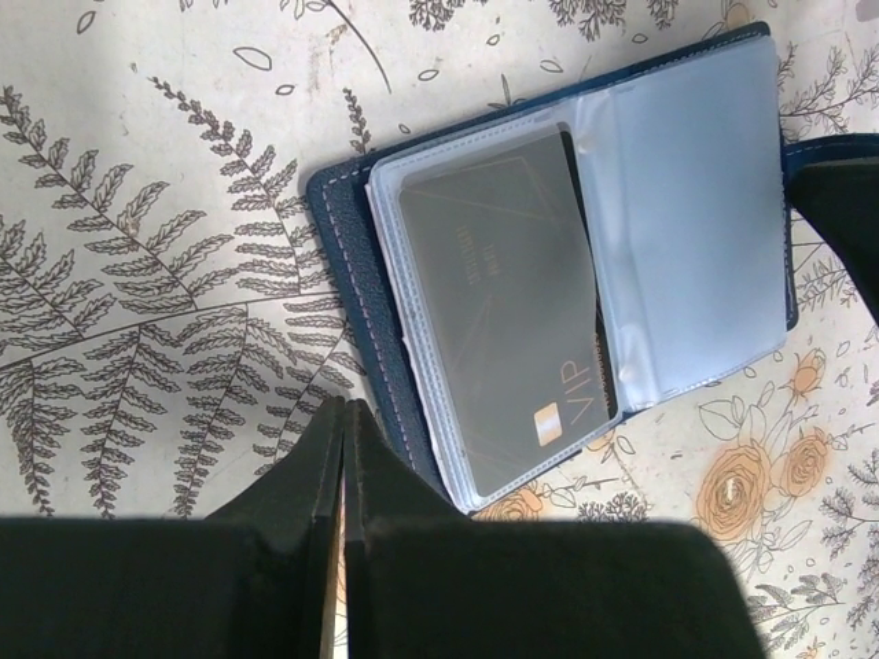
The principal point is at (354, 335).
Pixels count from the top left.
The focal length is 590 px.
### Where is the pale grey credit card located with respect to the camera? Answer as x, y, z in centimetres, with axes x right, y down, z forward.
3.5, -2.8, 14.7

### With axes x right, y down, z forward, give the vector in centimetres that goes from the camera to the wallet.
5.3, -2.5, 15.5

